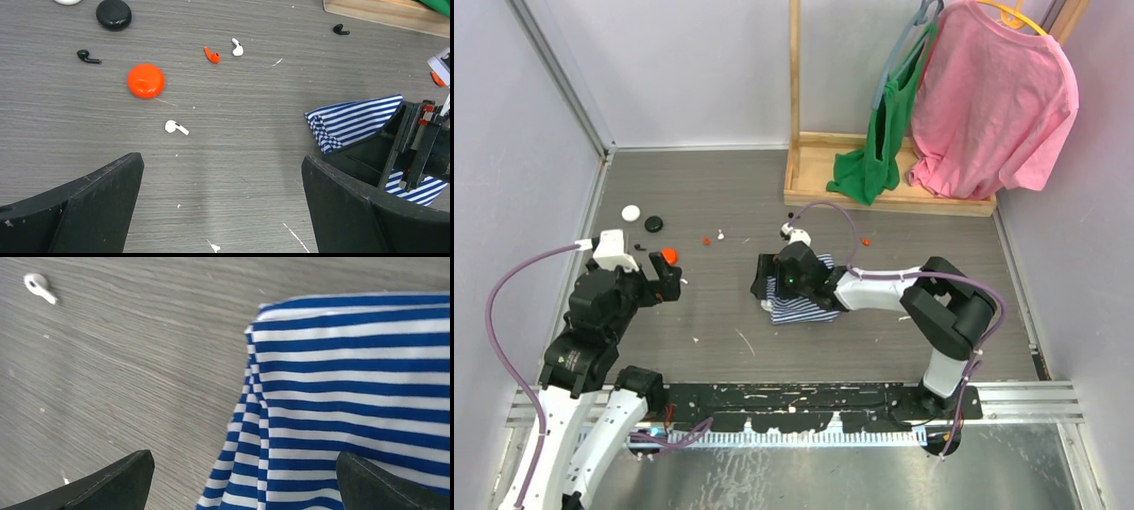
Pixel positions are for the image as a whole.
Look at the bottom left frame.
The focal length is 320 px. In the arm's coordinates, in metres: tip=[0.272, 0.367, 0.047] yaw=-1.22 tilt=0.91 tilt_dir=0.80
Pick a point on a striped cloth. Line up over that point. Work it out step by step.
Striped cloth: at (359, 425)
Going straight down, the gripper lands at: (244, 458)
Gap right in the picture ≈ 0.051 m
Gap up in the picture ≈ 0.017 m
Picture right, in the arm's axes = (cos(yaw), sin(yaw)) = (cos(-1.22), sin(-1.22)) = (0.344, -0.939)
Picture up, in the arm's axes = (-sin(yaw), cos(yaw)) = (0.939, 0.344)
Move = gap right · picture right + gap up · picture up = 0.051 · (0.344, -0.939) + 0.017 · (0.939, 0.344) = (0.034, -0.042) m
Goal = tip + move = (0.272, 0.367) + (0.034, -0.042) = (0.306, 0.325) m
Length of the move = √(0.034² + (-0.042)²) = 0.054 m
Lined up before moving (within 0.02 m)? 0.054 ≥ 0.02, so no
